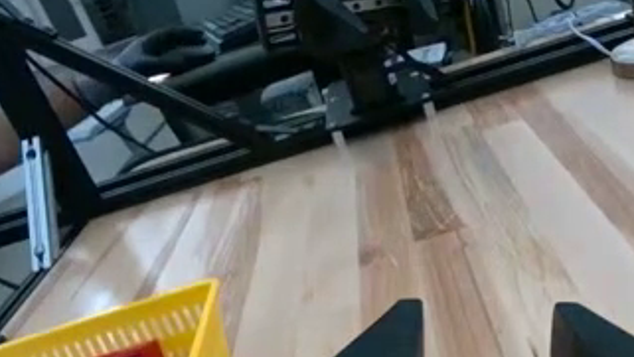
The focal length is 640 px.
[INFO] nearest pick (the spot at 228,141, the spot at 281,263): The spot at 281,263
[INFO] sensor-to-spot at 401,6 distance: 21.9 inches
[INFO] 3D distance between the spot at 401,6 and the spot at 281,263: 9.5 inches
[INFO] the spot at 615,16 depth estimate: 30.4 inches
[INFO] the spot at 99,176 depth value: 36.3 inches
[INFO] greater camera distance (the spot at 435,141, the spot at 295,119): The spot at 295,119
